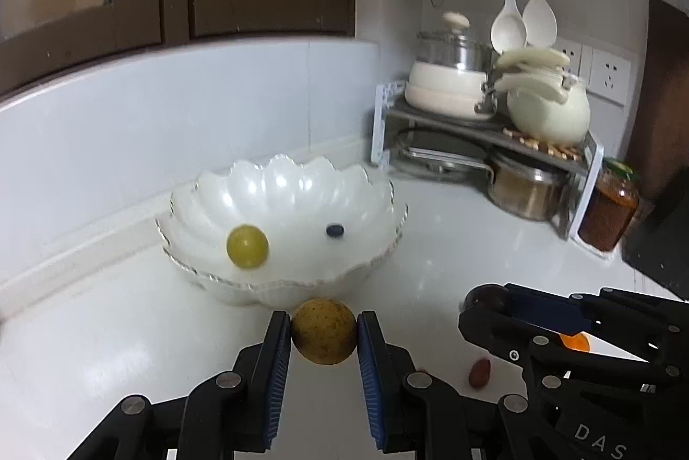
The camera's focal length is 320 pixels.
Q1. Give me the width of the green grape, please.
A1. approximately 0.047 meters

Q2. What is the distance between the camera and the green grape?
A2. approximately 0.341 meters

Q3. So which is further, the speckled yellow-brown round fruit at pixel [322, 322] or the white scalloped bowl?
A3. the white scalloped bowl

